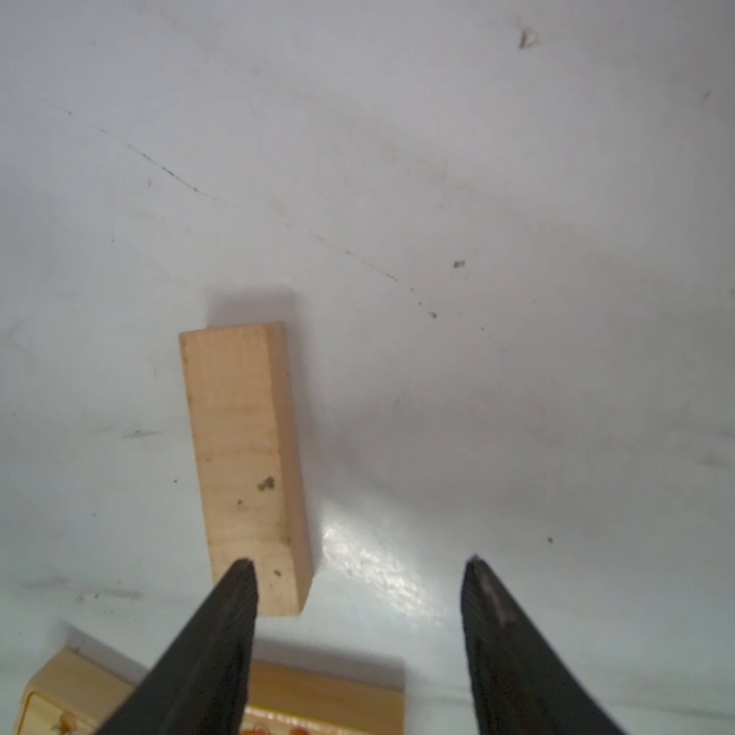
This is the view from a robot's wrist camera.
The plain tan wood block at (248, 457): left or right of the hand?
Left.
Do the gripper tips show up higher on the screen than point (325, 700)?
Yes.
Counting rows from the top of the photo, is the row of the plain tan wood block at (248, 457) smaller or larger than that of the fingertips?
Smaller.
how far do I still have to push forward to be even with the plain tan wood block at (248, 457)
Approx. 2.4 cm.
